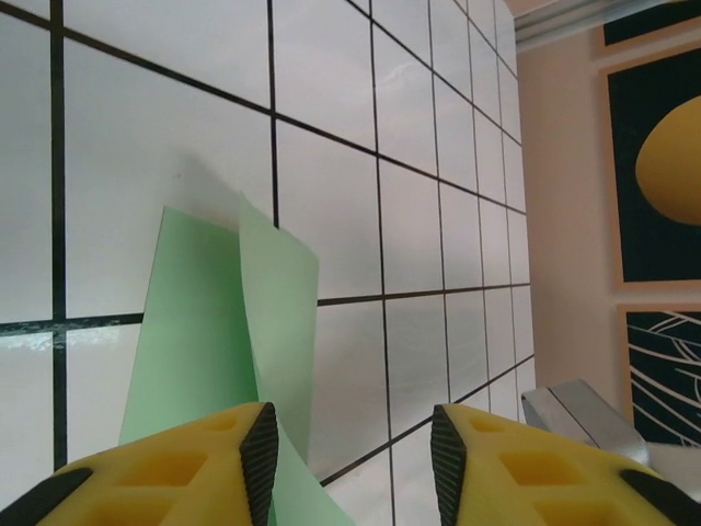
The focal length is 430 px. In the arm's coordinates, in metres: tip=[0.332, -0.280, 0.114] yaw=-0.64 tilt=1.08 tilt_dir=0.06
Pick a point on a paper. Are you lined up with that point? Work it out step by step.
Paper: pixel (209, 318)
Where the gripper would land if lowered straight down: (114, 386)
Gap right in the picture ~ 0.039 m
Gap up in the picture ~ 0.025 m
Picture right, in the arm's axes = (cos(yaw), sin(yaw)) = (cos(-0.64), sin(-0.64)) = (0.802, -0.597)
Picture up, in the arm's axes = (-sin(yaw), cos(yaw)) = (0.597, 0.802)
Move = gap right * picture right + gap up * picture up = 0.039 * (0.802, -0.597) + 0.025 * (0.597, 0.802) = (0.046, -0.003) m
Goal = tip + move = (0.332, -0.280) + (0.046, -0.003) = (0.378, -0.283) m
Length of the move = sqrt(0.046**2 + (-0.003)**2) = 0.046 m
Lined up (within 0.02 m)? 0.046 >= 0.02, so no
